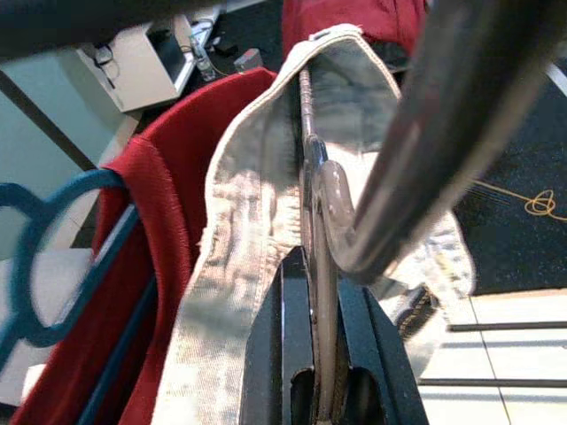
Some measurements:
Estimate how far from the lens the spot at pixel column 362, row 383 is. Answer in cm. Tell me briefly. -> Somewhere near 6.8 centimetres.
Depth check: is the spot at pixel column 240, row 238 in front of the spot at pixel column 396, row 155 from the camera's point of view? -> No.
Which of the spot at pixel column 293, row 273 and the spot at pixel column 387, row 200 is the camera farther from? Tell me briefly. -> I'd go with the spot at pixel column 293, row 273.
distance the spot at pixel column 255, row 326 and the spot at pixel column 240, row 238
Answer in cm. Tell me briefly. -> About 5.4 centimetres, straight-line.
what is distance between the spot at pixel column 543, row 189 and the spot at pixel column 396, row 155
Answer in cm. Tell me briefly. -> They're about 118.8 centimetres apart.
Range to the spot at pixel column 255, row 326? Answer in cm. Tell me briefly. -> I'd say 7.6 centimetres.
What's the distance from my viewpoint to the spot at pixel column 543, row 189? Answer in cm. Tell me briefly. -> Depth: 101.0 centimetres.
